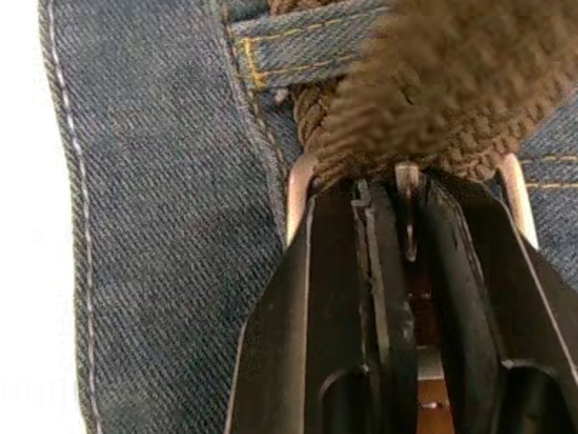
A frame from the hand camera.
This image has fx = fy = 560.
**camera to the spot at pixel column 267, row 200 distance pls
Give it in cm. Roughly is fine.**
11 centimeters

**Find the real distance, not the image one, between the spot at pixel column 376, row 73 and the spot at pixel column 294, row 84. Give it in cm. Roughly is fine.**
3 centimeters

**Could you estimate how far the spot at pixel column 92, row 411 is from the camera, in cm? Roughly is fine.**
11 centimeters

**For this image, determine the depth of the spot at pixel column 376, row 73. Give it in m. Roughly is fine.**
0.08 meters

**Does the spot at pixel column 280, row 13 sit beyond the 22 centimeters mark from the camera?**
nope

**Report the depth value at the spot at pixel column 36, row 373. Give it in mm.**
115 millimeters

